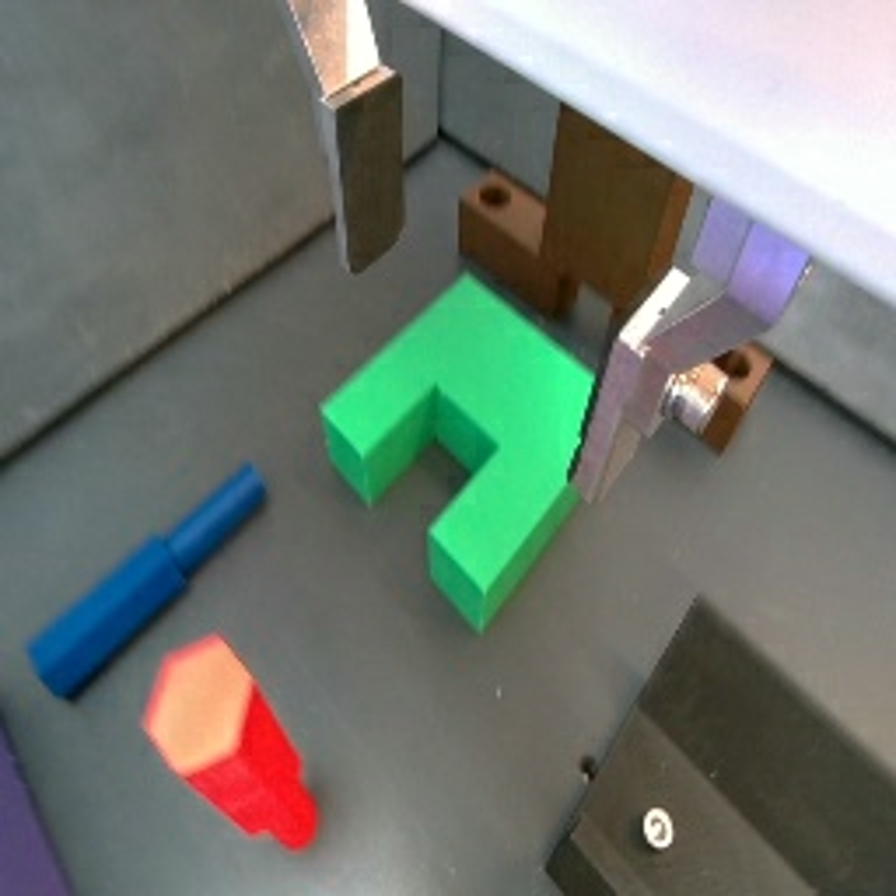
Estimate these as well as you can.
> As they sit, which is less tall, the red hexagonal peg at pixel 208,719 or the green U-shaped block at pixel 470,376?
It's the green U-shaped block.
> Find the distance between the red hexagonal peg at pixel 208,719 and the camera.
4.6 inches.
